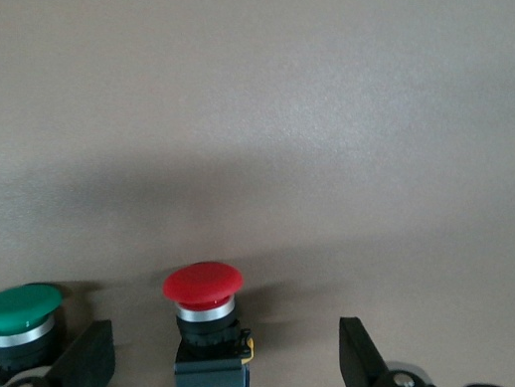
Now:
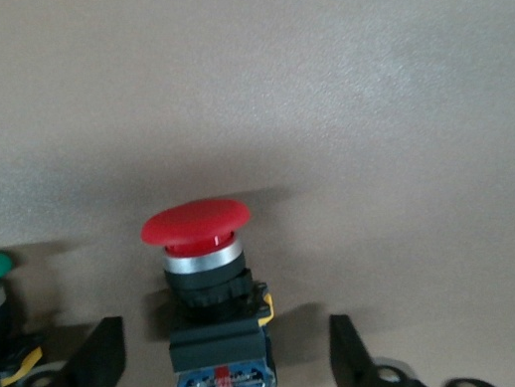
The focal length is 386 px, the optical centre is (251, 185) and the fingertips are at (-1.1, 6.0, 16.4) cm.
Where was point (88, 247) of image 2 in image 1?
[119, 287]
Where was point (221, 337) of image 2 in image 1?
[213, 370]
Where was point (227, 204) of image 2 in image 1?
[228, 270]
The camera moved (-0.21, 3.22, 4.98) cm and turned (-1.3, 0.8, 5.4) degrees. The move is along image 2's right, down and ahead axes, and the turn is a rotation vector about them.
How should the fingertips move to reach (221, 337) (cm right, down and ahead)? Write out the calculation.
Same point in image 1: (213, 370)
Lens distortion: small
Without the rotation = (213, 370) rotated by (1.3, -0.8, -5.4) degrees = (225, 363)
Parallax in y = 363 − 337 = 26 px
Pixels from centre = 363 − 185 = 178 px
Depth = (focal length × move down − pixels from centre × move ahead) ÷ parallax = (386 × 3.22 − 178 × 4.98) ÷ 26 = (1242.92 − 886.44) ÷ 26 = 356.48 ÷ 26 = 13.7 cm
Right of the camera = (x − centre x) × depth ÷ focal length = (221 − 251) × 13.7 ÷ 386 = -1.1 cm
Down from the camera = (y − centre y) × depth ÷ focal length = (337 − 185) × 13.7 ÷ 386 = 5.4 cm
From the fingertips = (right, down, depth) − fingertips = (-1.1, 5.4, 13.7) − (-1.1, 6.0, 16.4) = (0.0, -0.6, -2.7) cm
Between the fingers? maybe
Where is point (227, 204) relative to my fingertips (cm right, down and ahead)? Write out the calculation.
Same point in image 1: (228, 270)
Lens distortion: small
Without the rotation = (228, 270) rotated by (1.3, -0.8, -5.4) degrees = (230, 263)
Parallax in y = 263 − 204 = 59 px
Pixels from centre = 263 − 185 = 78 px
Depth = (focal length × move down − pixels from centre × move ahead) ÷ parallax = (386 × 3.22 − 78 × 4.98) ÷ 59 = (1242.92 − 388.44) ÷ 59 = 854.48 ÷ 59 = 14.5 cm
Right of the camera = (x − centre x) × depth ÷ focal length = (227 − 251) × 14.5 ÷ 386 = -0.9 cm
Down from the camera = (y − centre y) × depth ÷ focal length = (204 − 185) × 14.5 ÷ 386 = 0.7 cm
From the fingertips = (right, down, depth) − fingertips = (-0.9, 0.7, 14.5) − (-1.1, 6.0, 16.4) = (0.2, -5.3, -1.9) cm
Between the fingers? no
